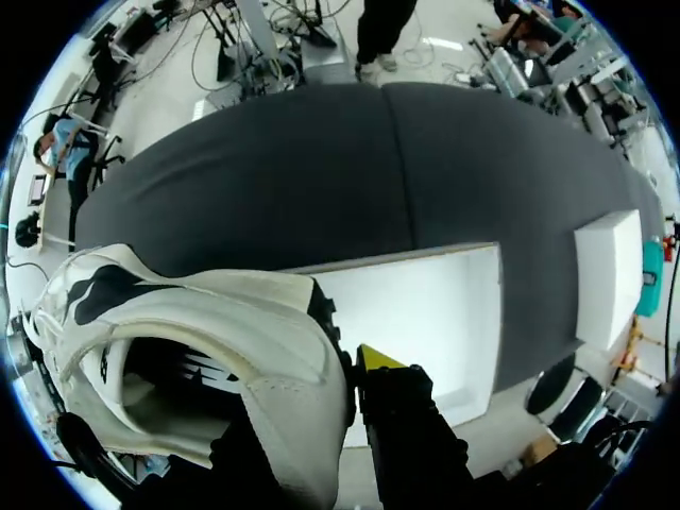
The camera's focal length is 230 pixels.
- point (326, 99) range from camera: 0.342 m
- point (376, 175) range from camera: 0.347 m
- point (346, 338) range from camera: 0.361 m
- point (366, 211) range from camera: 0.352 m
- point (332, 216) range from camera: 0.354 m
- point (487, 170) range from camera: 0.337 m
